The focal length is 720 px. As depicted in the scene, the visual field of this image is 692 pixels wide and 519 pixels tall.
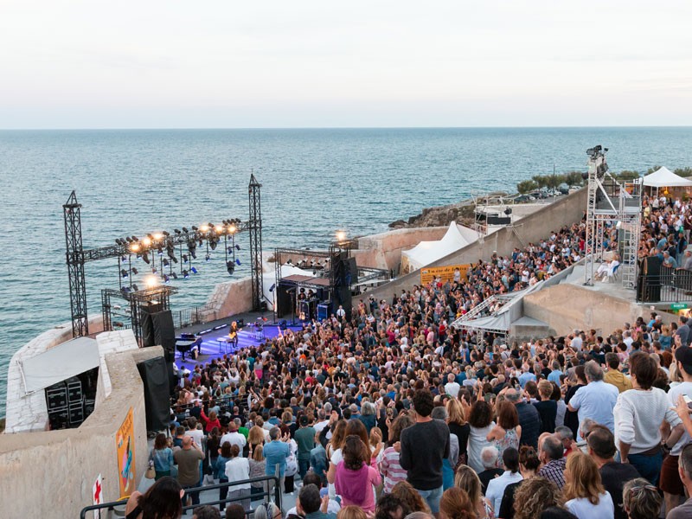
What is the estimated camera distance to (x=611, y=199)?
22750 mm

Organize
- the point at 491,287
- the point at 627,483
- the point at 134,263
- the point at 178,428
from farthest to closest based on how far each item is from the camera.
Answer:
the point at 134,263 > the point at 491,287 > the point at 178,428 > the point at 627,483

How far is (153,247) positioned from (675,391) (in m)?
22.3

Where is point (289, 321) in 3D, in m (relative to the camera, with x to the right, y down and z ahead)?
(-2.18, 2.38, 27.55)

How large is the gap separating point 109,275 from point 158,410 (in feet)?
140

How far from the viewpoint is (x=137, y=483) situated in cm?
930

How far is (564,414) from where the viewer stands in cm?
779

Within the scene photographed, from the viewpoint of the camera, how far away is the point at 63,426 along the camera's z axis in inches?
658

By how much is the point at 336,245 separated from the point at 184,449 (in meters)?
16.5

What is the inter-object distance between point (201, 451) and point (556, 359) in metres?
6.00

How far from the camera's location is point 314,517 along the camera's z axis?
16.6ft

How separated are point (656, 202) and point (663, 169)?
163 inches

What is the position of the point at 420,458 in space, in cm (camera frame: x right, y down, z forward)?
(60, 160, 577)

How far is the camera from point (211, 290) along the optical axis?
4659 cm

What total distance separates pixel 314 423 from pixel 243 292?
20.0 metres

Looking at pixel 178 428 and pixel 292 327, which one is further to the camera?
pixel 292 327

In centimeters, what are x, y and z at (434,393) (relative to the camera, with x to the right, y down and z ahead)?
(130, 196, 1052)

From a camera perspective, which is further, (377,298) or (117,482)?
(377,298)

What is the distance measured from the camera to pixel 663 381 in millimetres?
6301

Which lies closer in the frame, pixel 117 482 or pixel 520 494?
pixel 520 494

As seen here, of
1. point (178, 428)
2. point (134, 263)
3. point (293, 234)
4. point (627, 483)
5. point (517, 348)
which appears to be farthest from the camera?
point (293, 234)

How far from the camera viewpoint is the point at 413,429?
5773 mm

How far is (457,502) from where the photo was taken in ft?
14.5
